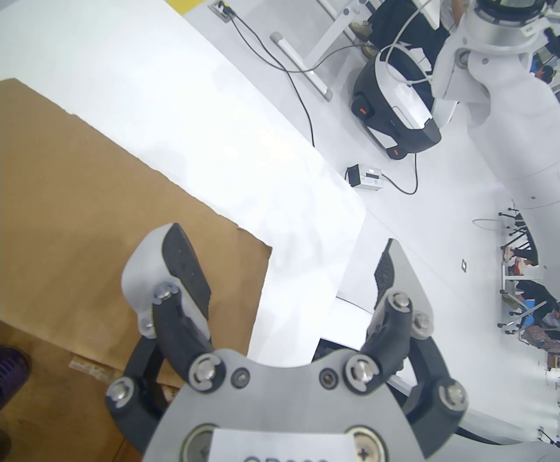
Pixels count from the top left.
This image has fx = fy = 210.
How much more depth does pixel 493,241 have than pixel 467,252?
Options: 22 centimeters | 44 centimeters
44 centimeters
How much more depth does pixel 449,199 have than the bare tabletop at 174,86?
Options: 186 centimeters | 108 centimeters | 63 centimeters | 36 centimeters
186 centimeters
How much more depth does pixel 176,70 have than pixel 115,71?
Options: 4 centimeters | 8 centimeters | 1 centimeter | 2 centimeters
4 centimeters
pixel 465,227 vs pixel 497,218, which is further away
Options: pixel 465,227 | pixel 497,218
pixel 497,218
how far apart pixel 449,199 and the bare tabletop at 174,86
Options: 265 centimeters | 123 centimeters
265 centimeters
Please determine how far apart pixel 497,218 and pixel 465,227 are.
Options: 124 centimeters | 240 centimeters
124 centimeters
